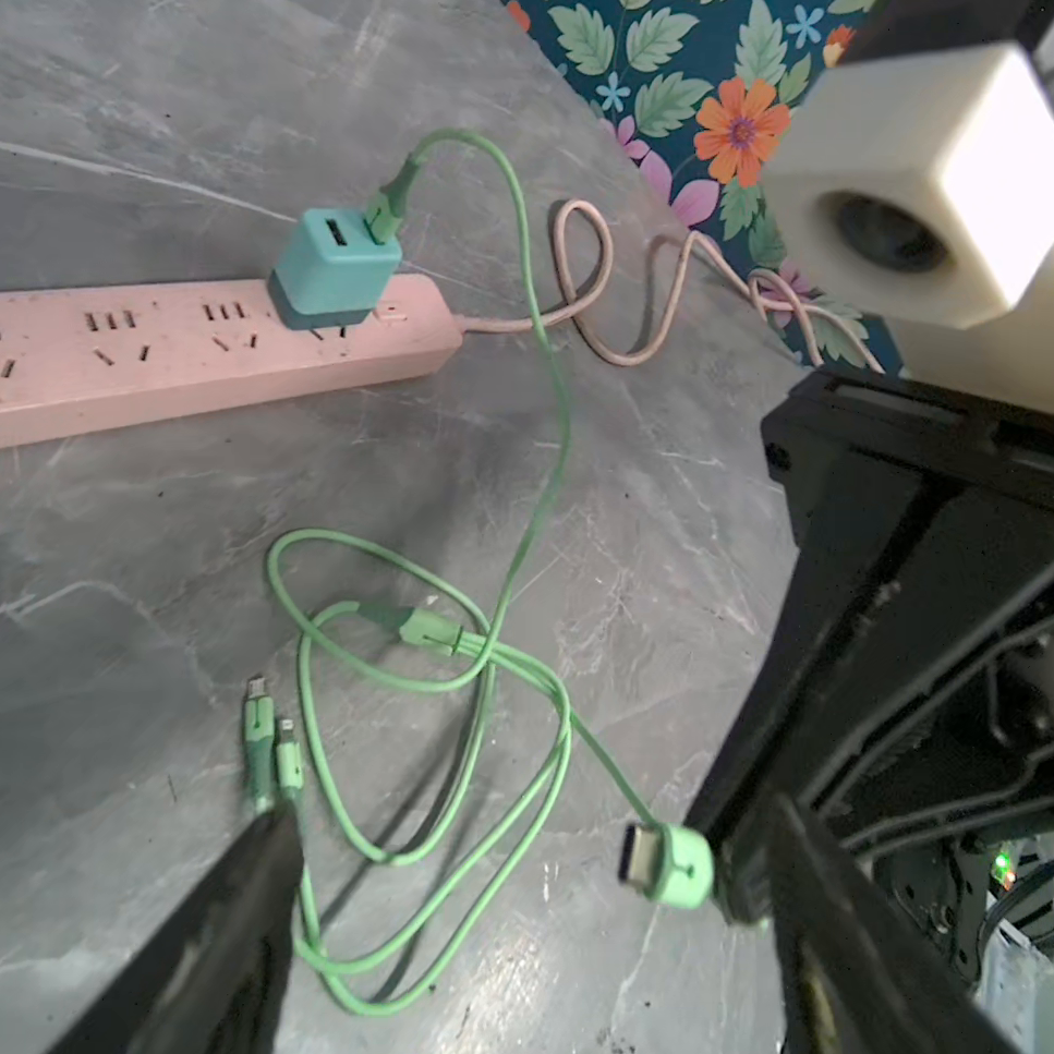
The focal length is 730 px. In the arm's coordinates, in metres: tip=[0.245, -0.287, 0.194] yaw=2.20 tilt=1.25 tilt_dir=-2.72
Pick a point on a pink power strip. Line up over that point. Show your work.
Pink power strip: pixel (145, 360)
Going straight down, the gripper lands at: (208, 992)
Error right in the image ~ -0.081 m
Error up in the image ~ 0.172 m
Image right, in the arm's axes = (cos(yaw), sin(yaw)) = (cos(2.20), sin(2.20)) = (-0.589, 0.808)
Image up, in the arm's axes = (-sin(yaw), cos(yaw)) = (-0.808, -0.589)
Move = error right * image right + error up * image up = -0.081 * (-0.589, 0.808) + 0.172 * (-0.808, -0.589) = (-0.091, -0.167) m
New position = tip + move = (0.245, -0.287) + (-0.091, -0.167) = (0.154, -0.454) m
Distance to move = sqrt((-0.091)**2 + (-0.167)**2) = 0.190 m
Lined up before the move (within 0.02 m)? 0.190 >= 0.02, so no
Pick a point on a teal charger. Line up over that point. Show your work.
Teal charger: pixel (334, 276)
Going straight down, the gripper lands at: (208, 992)
Error right in the image ~ -0.031 m (measured in the arm's xy plane; from this camera angle, the point appears right of the landing spot)
Error up in the image ~ 0.212 m
Image right, in the arm's axes = (cos(yaw), sin(yaw)) = (cos(2.20), sin(2.20)) = (-0.589, 0.808)
Image up, in the arm's axes = (-sin(yaw), cos(yaw)) = (-0.808, -0.589)
Move = error right * image right + error up * image up = -0.031 * (-0.589, 0.808) + 0.212 * (-0.808, -0.589) = (-0.153, -0.150) m
New position = tip + move = (0.245, -0.287) + (-0.153, -0.150) = (0.092, -0.437) m
Distance to move = sqrt((-0.153)**2 + (-0.150)**2) = 0.214 m
Lined up before the move (within 0.02 m)? 0.214 >= 0.02, so no
